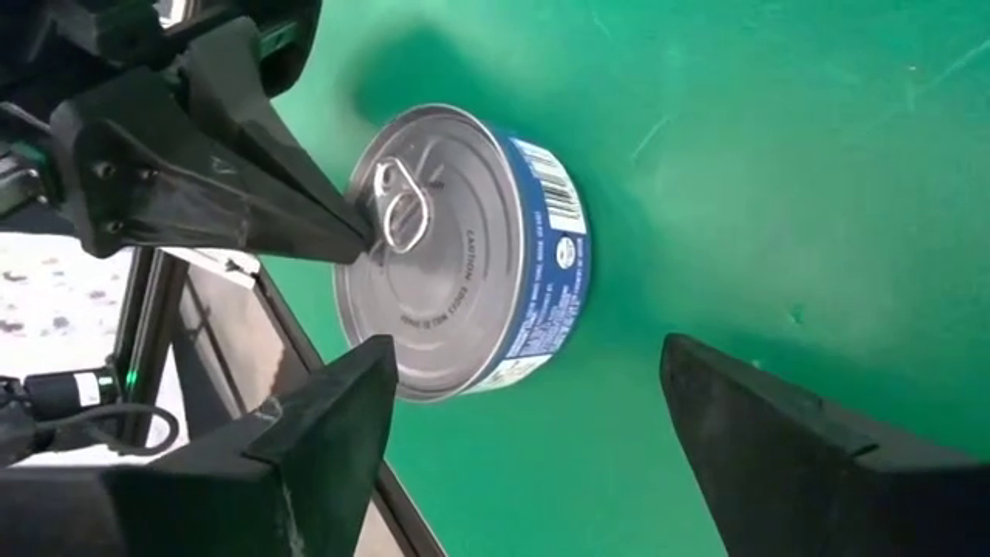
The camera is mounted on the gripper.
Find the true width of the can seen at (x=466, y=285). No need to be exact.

7 cm.

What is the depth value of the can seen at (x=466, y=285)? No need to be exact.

14 cm.

